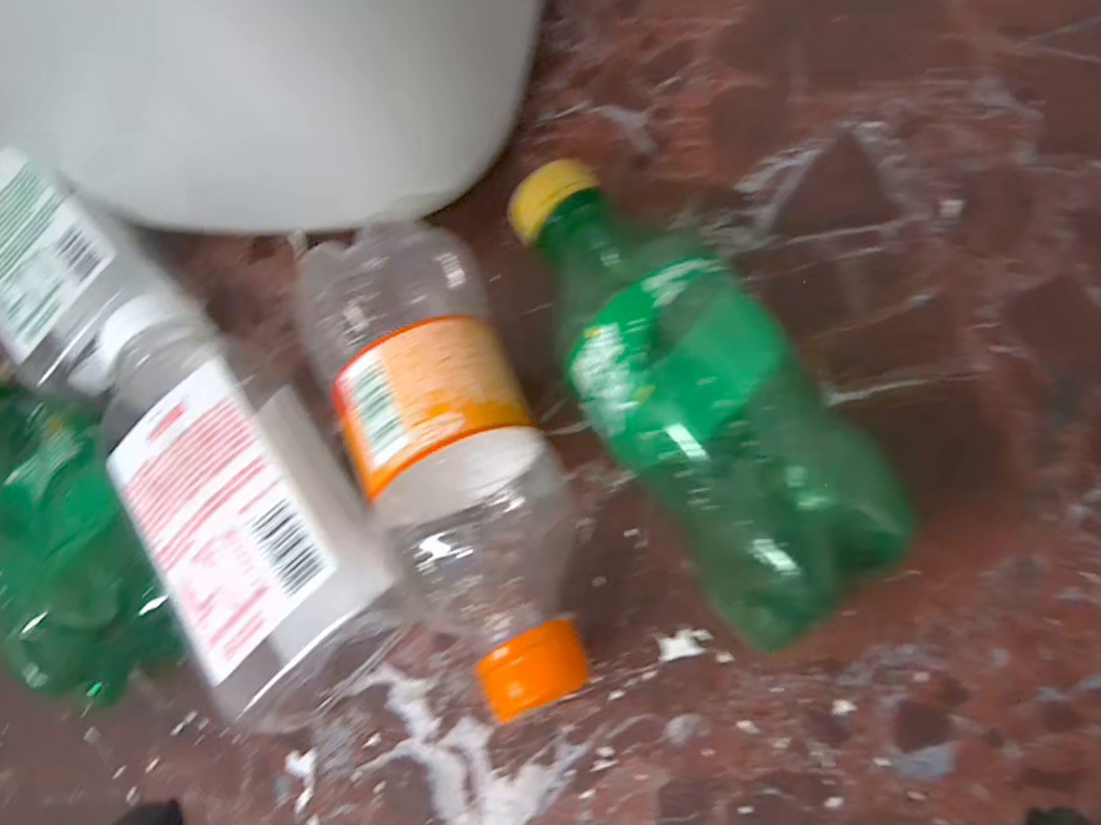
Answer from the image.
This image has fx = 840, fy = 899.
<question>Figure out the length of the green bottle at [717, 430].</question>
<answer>6.2 inches</answer>
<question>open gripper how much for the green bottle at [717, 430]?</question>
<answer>2.4 inches</answer>
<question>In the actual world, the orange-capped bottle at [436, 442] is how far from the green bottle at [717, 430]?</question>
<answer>3.2 inches</answer>
